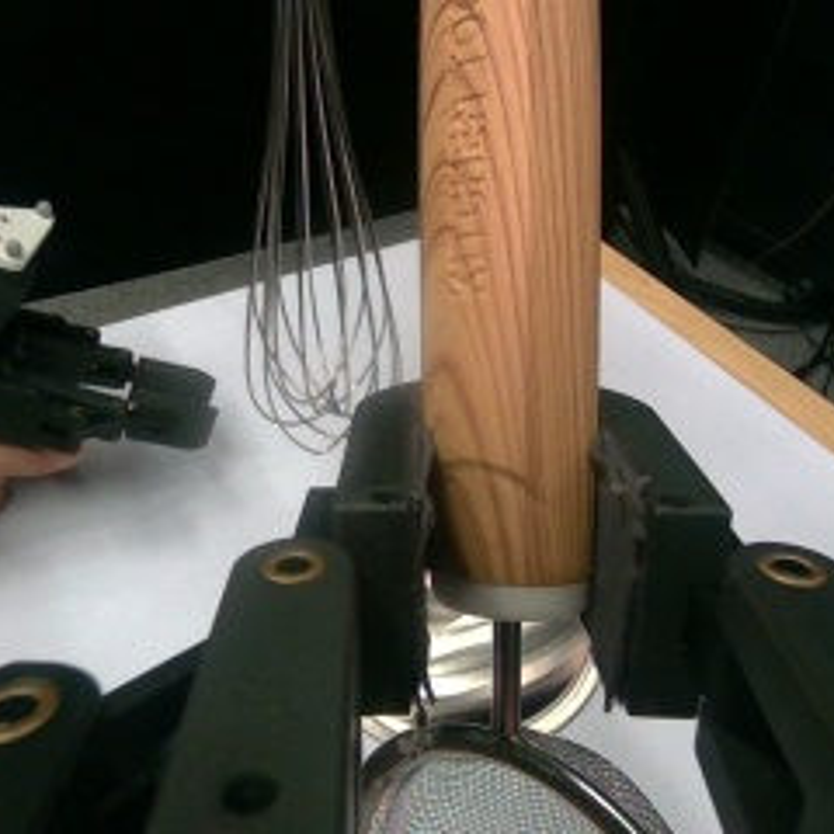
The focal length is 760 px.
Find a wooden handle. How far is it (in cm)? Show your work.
Pixel: (509, 50)
Endpoints: (425, 309), (595, 309)
Size in the image = 595 - 425 = 170 px
Actual size: about 2.0 cm
Distance = focal length * actual size / size in the image = 760 * 2.0 / 170 = 8.9 cm
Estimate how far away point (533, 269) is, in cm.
8.8
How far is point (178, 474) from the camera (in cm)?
41.3
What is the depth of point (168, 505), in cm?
39.9
